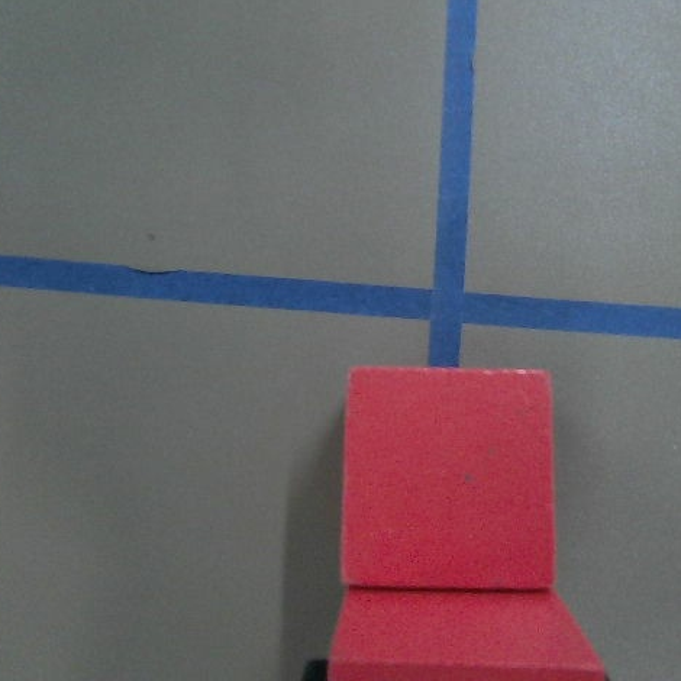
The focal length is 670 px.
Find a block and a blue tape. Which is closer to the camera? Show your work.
Block: at (448, 448), depth ≈ 15.6 cm
Blue tape: at (451, 206), depth ≈ 21.8 cm
Depths: 15.6 < 21.8
Answer: block
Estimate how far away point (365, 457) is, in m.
0.157
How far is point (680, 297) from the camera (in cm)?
21.4
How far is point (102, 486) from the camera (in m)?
0.207
